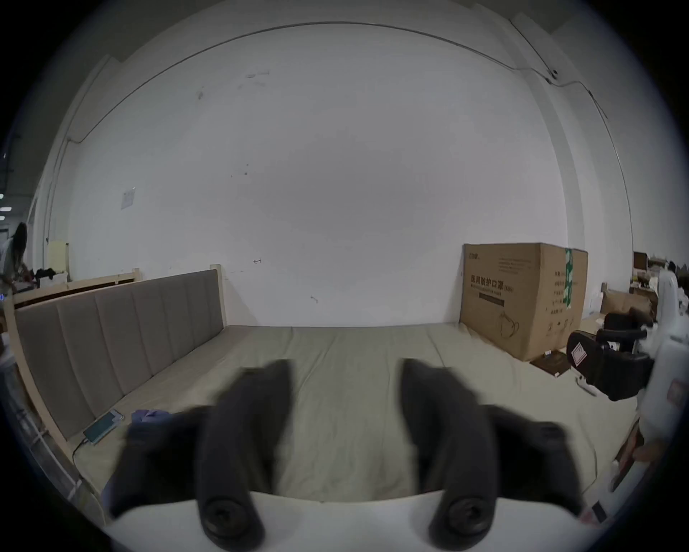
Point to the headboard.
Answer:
(120,343)

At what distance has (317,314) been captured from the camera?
1159 millimetres

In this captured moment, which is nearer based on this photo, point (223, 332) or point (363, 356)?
point (363, 356)

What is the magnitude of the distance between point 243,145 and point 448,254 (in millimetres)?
1457

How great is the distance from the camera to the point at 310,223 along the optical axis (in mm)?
1102

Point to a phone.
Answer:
(102, 428)

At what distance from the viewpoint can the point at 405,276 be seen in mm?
1147

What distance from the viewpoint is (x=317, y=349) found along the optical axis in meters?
0.857

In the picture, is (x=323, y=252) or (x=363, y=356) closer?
(x=363, y=356)

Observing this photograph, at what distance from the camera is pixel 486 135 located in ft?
3.331

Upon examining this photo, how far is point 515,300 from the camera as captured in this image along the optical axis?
69.5 cm

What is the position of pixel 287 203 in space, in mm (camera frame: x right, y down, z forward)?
(-326, -417, 1084)

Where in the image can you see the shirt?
(150, 415)

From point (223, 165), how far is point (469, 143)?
5.374 ft

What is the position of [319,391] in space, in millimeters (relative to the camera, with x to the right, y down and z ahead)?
(-79, 352, 564)

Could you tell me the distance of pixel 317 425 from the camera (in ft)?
1.376

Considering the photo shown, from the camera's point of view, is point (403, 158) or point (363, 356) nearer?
point (363, 356)

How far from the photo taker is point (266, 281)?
113.0 cm

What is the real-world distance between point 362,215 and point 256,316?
859mm

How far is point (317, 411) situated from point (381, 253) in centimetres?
87.0
